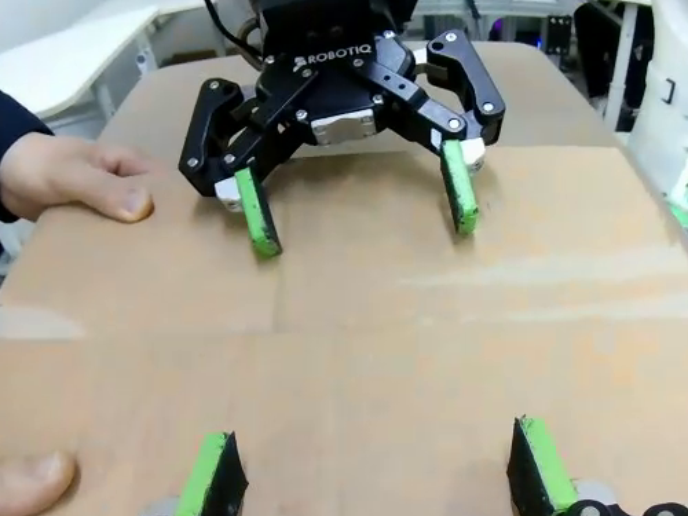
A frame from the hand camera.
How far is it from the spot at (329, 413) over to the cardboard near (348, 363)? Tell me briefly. Around 2.2cm.
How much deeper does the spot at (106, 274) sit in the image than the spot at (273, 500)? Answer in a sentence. The spot at (106, 274) sits 8.2cm further back.
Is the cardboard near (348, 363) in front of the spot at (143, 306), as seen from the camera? Yes.
